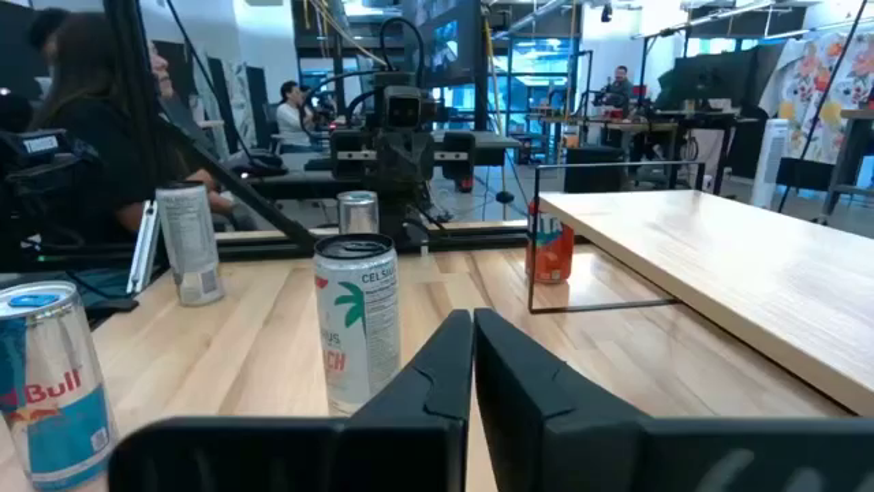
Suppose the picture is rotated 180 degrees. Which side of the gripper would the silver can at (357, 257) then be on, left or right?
right
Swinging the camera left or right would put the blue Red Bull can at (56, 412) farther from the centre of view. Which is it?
right
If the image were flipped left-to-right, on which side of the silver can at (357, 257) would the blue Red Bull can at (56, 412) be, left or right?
right
